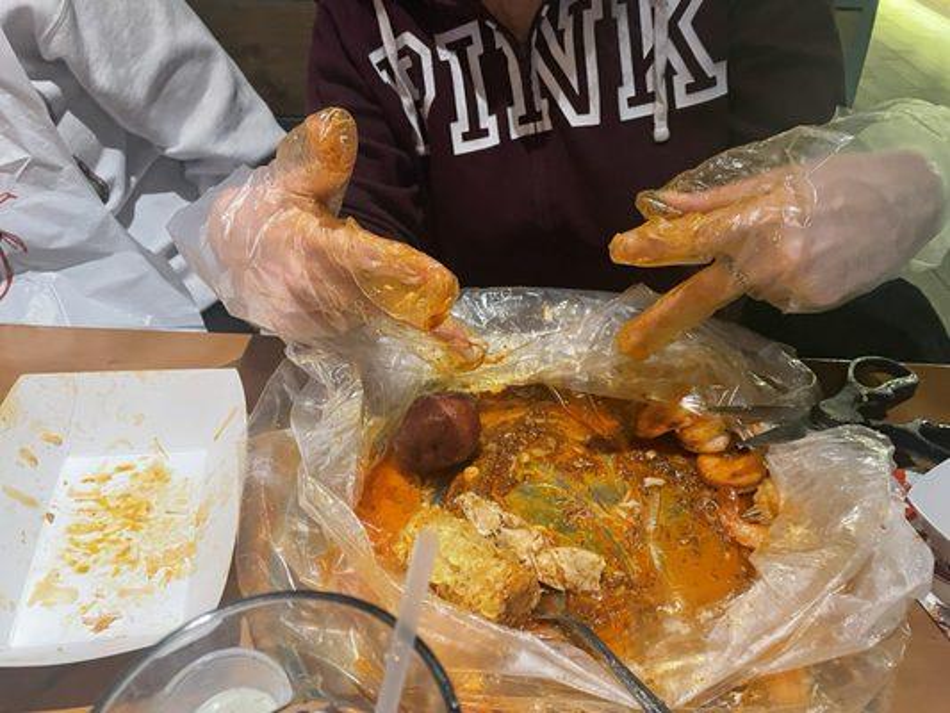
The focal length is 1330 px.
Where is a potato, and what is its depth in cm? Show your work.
Location: (437, 434)
Endpoints: (398, 460), (475, 405)
Size in pixels = √((475 − 398)² + (460 − 405)²) = 95 px
True size ≈ 5.2 cm
Distance from the camera = focal length × true size / size in pixels = 1330 × 5.2 / 95 = 72.8 cm
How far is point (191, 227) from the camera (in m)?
0.779
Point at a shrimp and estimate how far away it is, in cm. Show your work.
Location: (733, 469)
Endpoints: (697, 467), (767, 469)
Size in pixels = √((767 − 697)² + (469 − 467)²) = 70 px
True size ≈ 3.8 cm
Distance from the camera = focal length × true size / size in pixels = 1330 × 3.8 / 70 = 72.2 cm
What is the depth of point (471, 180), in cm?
87.5
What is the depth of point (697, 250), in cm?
69.8
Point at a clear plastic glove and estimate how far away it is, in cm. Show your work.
Location: (314, 248)
Endpoints: (214, 191), (475, 348)
Size in pixels = √((475 − 214)² + (348 − 191)²) = 305 px
True size ≈ 16.8 cm
Distance from the camera = focal length × true size / size in pixels = 1330 × 16.8 / 305 = 73.3 cm
